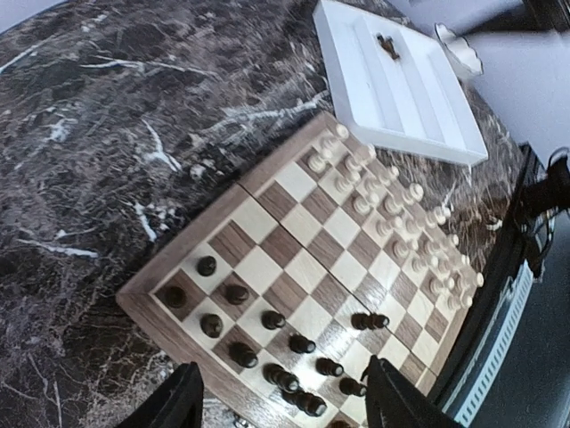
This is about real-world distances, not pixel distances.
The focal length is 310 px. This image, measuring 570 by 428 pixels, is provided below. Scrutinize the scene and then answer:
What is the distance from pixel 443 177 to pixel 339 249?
0.233 metres

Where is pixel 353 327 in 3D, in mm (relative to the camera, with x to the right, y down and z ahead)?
(68, 101, 257)

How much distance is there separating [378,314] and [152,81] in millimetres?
333

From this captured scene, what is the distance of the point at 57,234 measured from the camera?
0.227m

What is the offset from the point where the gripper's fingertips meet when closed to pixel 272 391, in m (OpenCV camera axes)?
(-0.007, 0.088, 0.127)

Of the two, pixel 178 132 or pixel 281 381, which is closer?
pixel 281 381

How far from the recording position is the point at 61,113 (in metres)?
0.259

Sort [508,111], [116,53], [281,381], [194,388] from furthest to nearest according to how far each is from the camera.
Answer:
[508,111]
[116,53]
[281,381]
[194,388]

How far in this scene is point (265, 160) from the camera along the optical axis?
28.4 centimetres

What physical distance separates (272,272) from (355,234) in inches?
3.63

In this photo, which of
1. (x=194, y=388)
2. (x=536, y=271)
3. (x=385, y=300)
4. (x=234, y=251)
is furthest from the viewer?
(x=536, y=271)

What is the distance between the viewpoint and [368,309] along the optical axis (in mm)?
266

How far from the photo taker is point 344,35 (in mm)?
435

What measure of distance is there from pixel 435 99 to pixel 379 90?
0.140 m

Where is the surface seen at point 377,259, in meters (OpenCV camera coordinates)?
(0.098, 0.044, 0.287)

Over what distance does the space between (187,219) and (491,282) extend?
0.417m

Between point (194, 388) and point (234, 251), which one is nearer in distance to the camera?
point (194, 388)

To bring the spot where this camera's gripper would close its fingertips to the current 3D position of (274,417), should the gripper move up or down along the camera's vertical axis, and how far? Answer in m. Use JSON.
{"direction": "down", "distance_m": 0.111}

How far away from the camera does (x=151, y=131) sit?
286 mm

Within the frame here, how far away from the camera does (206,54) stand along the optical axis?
338 millimetres

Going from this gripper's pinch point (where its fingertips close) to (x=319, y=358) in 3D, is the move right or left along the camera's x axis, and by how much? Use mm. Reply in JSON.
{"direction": "right", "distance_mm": 33}

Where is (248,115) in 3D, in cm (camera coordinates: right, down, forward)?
(-3.2, -11.0, 32.6)

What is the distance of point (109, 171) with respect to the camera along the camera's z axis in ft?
0.853

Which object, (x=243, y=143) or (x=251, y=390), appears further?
(x=243, y=143)

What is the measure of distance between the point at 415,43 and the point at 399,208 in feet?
1.276

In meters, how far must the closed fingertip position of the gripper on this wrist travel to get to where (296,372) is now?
0.157

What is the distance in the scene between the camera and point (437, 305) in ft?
0.962
